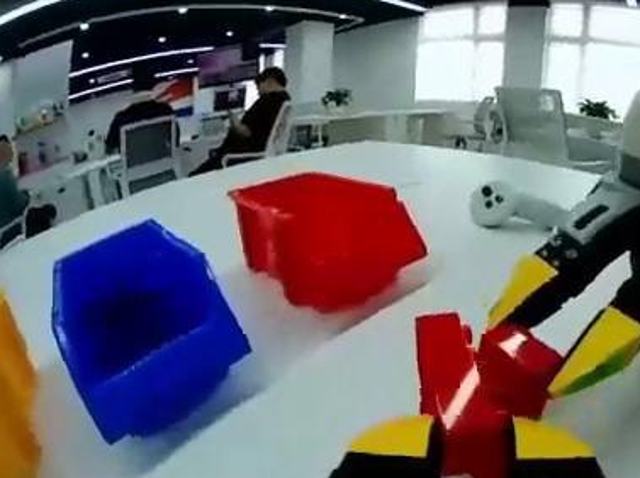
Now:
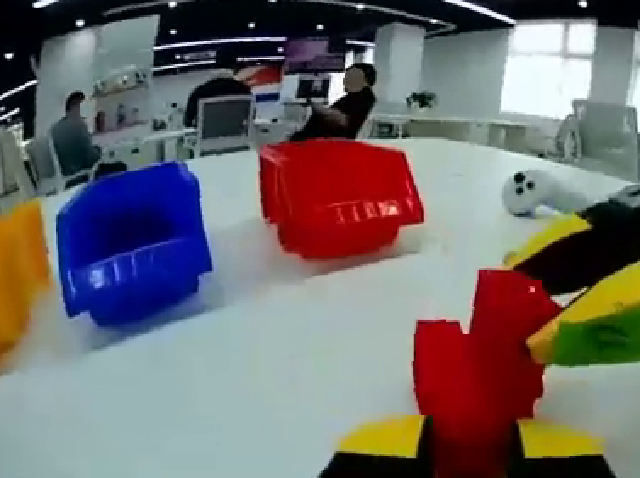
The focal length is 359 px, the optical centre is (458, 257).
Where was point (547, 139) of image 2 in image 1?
[466, 124]
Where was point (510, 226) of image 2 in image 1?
[485, 240]
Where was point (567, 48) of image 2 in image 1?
[479, 31]
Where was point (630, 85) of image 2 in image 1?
[543, 62]
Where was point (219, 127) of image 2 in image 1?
[144, 154]
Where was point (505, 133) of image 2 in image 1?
[422, 122]
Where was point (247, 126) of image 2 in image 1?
[170, 148]
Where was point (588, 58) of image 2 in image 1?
[499, 39]
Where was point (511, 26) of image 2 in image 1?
[421, 13]
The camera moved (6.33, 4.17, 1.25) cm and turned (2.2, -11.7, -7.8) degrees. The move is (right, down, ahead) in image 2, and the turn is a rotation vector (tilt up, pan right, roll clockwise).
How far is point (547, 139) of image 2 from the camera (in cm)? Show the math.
Match in image 1: (466, 124)
Lens distortion: too large to triangulate
Depth by eye ≈ 421.2 cm
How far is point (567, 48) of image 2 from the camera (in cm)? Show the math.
Match in image 1: (479, 31)
Lens distortion: too large to triangulate
Depth by eye ≈ 434.9 cm
